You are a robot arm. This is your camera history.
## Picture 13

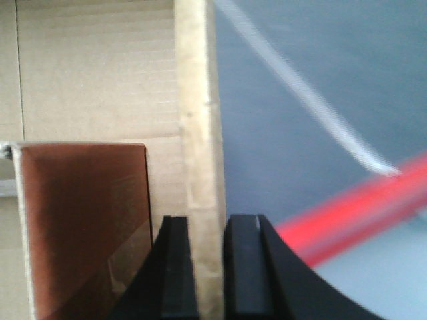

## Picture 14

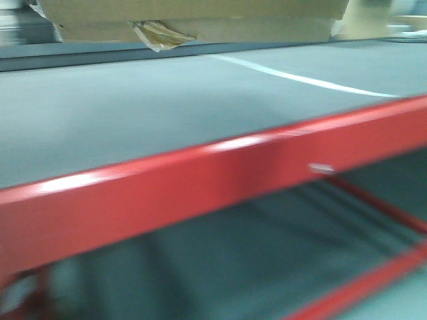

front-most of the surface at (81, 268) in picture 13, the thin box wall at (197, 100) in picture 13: The thin box wall at (197, 100) in picture 13.
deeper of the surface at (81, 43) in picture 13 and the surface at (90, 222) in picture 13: The surface at (81, 43) in picture 13.
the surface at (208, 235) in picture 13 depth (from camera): 0.084 meters.
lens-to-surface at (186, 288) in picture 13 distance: 0.076 meters.
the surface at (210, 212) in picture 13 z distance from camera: 0.083 meters.
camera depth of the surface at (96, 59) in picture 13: 0.276 meters.
